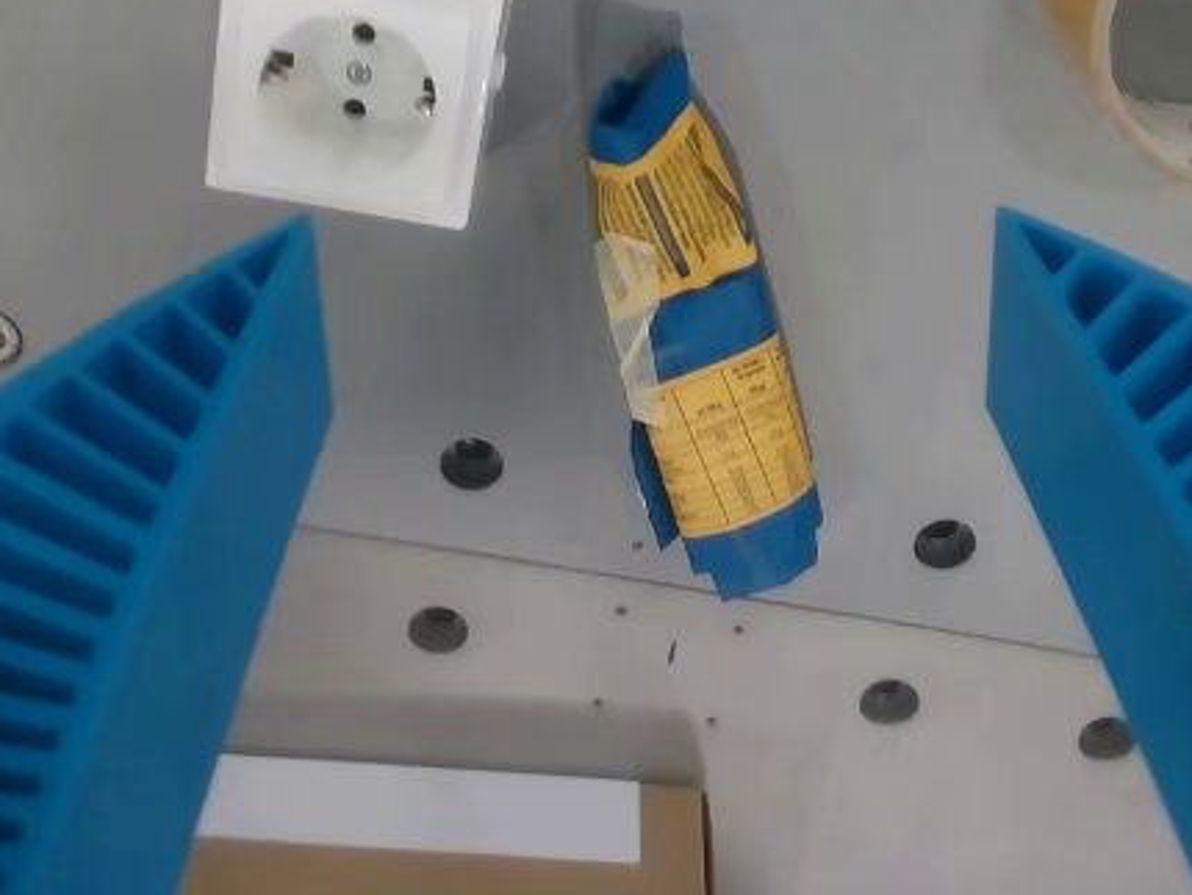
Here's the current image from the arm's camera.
From the image, the width of the blue bag is estimated at four centimetres.
Based on the photo, the length of the blue bag is estimated at fifteen centimetres.
From the blue bag located at [699, 331] to the white wall socket located at [358, 92] it is eleven centimetres.
